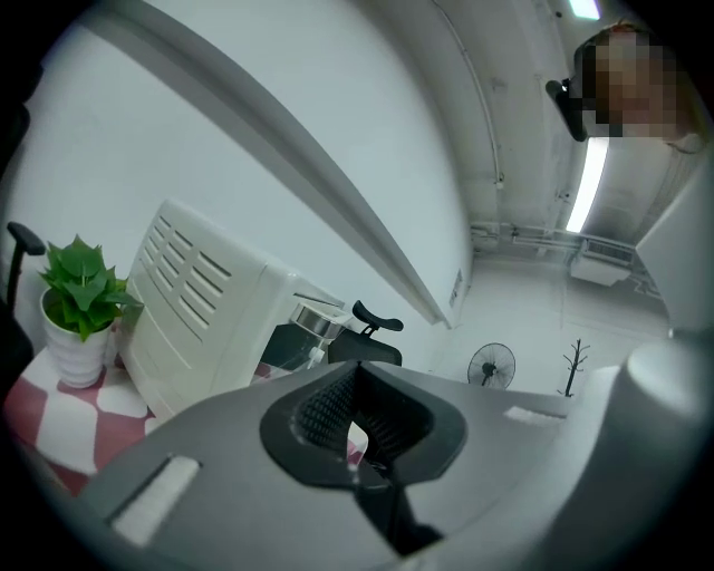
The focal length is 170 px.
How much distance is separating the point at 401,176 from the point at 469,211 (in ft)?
6.296

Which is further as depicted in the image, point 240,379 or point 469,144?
point 469,144

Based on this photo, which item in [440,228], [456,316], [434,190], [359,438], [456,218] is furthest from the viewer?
[456,316]

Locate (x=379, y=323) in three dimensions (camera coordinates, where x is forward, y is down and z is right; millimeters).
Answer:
(944, 231, 134)

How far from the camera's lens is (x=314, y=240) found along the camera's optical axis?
0.769 m

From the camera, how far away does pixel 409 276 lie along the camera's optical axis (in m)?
1.365

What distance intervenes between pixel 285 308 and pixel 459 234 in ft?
7.643

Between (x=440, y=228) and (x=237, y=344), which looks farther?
(x=440, y=228)

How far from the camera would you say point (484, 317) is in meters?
2.430

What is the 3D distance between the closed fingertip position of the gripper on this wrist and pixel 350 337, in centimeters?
81.4

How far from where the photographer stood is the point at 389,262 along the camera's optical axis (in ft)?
4.015

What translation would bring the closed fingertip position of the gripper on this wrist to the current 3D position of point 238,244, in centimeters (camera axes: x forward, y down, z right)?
(1.0, -8.5, -10.5)

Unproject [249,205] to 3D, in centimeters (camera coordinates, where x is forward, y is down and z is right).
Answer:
(53.8, -29.5, -40.3)

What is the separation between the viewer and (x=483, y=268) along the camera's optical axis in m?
2.762

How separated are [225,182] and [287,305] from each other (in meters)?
0.645

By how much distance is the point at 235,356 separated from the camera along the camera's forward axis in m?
0.106

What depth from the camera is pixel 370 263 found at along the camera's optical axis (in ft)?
3.567

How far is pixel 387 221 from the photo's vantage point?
878 mm

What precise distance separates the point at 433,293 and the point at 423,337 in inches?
29.75

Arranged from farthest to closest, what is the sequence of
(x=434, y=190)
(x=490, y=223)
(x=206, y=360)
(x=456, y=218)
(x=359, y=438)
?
(x=490, y=223)
(x=456, y=218)
(x=434, y=190)
(x=359, y=438)
(x=206, y=360)

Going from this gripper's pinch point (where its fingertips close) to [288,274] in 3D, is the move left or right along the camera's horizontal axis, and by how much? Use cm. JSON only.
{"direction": "left", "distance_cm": 5.9}

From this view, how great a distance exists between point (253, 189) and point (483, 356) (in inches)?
118.13

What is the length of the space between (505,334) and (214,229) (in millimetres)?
3307

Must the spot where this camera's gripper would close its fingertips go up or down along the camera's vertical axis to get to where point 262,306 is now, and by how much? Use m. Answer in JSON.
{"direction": "up", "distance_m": 0.037}

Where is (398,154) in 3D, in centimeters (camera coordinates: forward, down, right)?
(84.4, -77.5, 25.3)

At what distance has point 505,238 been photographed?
2.157 meters
